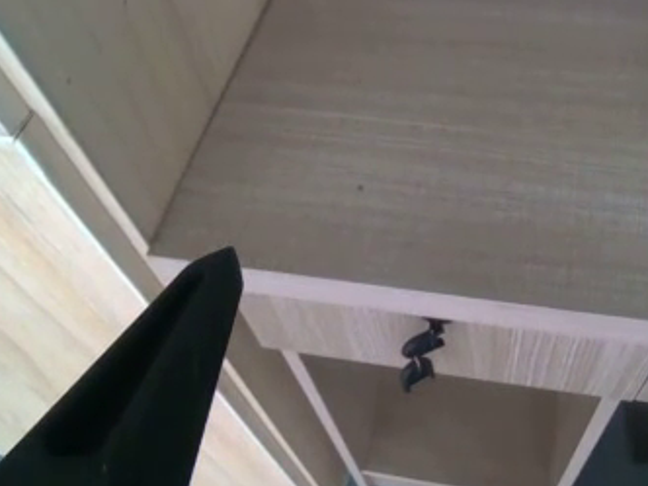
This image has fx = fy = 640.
- Would you say point column 537, row 426 lies more than 500 mm from where the camera is? Write 1 for yes and 0 for no.
- 1
- How far is point column 410, row 4 from me, looking through this camera?
- approx. 504 mm
- Point column 389, row 198 is how far from the camera?
- approx. 396 mm
- Checking: how far is point column 98, row 159 from my camera right now?
- approx. 354 mm
- Report the depth value at point column 200, row 43.
- approx. 438 mm
